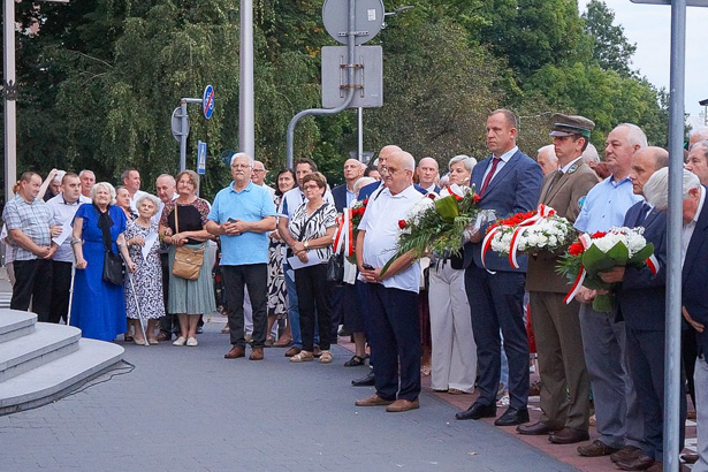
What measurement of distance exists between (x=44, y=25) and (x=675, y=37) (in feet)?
91.0

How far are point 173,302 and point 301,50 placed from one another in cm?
1920

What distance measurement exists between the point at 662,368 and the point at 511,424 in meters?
2.21

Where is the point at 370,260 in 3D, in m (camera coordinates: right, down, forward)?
(0.13, 0.20, 10.59)

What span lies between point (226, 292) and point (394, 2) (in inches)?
1191

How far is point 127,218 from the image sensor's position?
15.8 meters

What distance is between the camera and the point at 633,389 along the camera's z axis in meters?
8.26

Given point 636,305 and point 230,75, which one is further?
point 230,75

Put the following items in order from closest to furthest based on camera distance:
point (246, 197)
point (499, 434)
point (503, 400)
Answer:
point (499, 434), point (503, 400), point (246, 197)

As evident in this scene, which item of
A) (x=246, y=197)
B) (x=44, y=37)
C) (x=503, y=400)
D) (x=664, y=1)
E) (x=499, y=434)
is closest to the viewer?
(x=664, y=1)

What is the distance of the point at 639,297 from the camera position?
7792 millimetres

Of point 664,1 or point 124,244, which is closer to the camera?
point 664,1

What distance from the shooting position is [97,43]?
30.1 meters

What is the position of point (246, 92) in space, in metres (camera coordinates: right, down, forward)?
(-1.78, -2.39, 21.52)

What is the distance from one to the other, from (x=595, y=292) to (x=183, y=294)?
801cm

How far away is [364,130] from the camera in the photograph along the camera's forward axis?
45.6 metres

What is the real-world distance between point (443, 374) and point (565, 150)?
116 inches

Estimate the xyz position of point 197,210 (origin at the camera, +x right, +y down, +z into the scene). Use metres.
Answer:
(-1.88, -0.31, 15.49)

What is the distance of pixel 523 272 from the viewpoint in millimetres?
9766

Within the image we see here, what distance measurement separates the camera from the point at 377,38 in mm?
44966

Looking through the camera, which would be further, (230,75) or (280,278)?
(230,75)

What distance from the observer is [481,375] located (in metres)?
10.2

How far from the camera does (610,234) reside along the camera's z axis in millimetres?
7577
